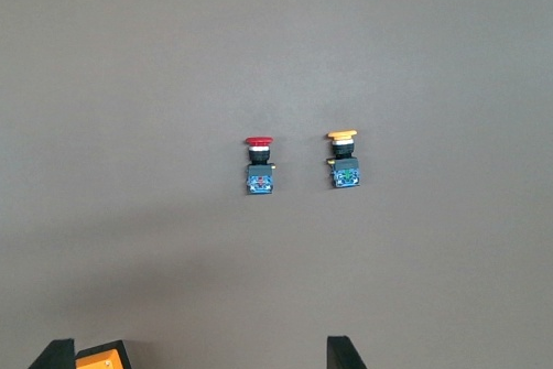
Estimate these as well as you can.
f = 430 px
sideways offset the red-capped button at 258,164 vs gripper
Right: 5.4 centimeters.
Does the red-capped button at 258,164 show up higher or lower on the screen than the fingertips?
Higher.
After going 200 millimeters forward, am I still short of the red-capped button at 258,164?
Yep.
